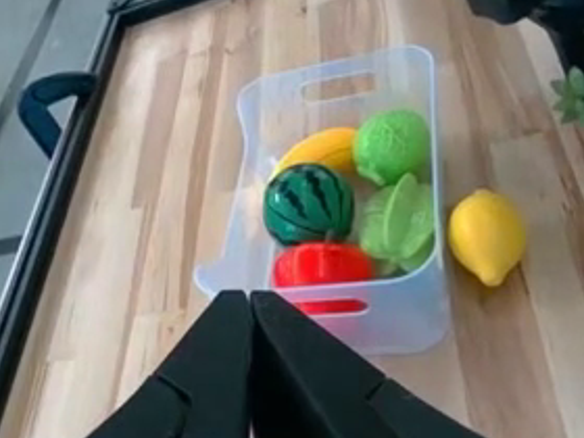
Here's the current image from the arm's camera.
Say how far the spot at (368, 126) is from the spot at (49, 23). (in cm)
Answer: about 259.5 cm
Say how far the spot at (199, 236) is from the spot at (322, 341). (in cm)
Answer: about 44.3 cm
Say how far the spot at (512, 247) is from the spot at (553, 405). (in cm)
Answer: about 9.2 cm
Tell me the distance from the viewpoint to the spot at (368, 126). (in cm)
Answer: about 48.7 cm
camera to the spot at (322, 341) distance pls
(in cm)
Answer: about 8.7 cm
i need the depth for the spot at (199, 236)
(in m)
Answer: about 0.523 m
